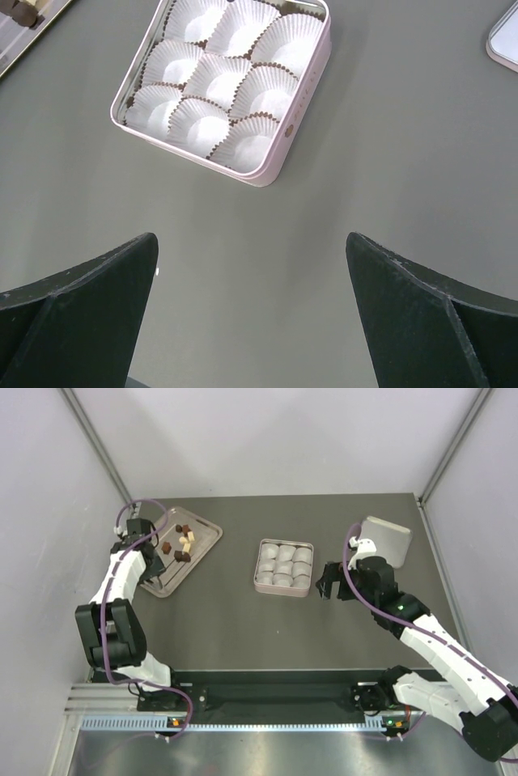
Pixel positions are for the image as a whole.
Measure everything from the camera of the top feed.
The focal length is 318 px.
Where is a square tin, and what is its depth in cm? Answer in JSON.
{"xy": [300, 103], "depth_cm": 30.6}
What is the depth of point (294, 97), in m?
0.280
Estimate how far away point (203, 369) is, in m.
0.321
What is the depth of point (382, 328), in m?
0.107
